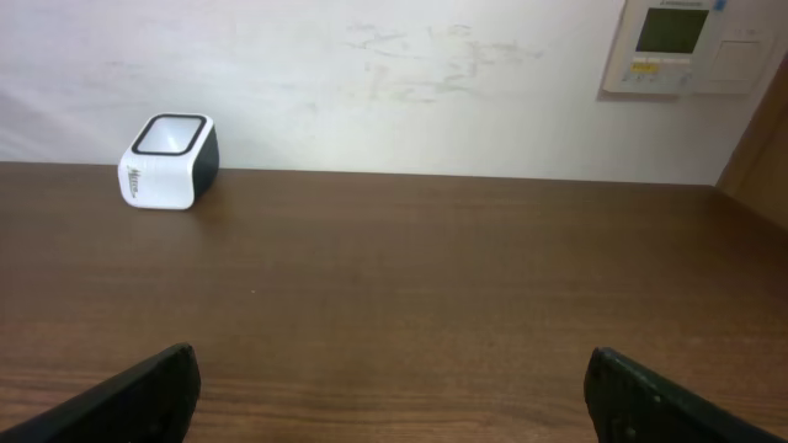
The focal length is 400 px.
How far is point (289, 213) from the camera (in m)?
0.508
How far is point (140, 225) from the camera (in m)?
0.463
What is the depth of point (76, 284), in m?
0.369
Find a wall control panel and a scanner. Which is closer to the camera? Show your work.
Wall control panel: pixel (683, 46), depth: about 55.4 cm
Scanner: pixel (169, 160), depth: about 47.8 cm
Comparison: 47.8 < 55.4
Answer: scanner
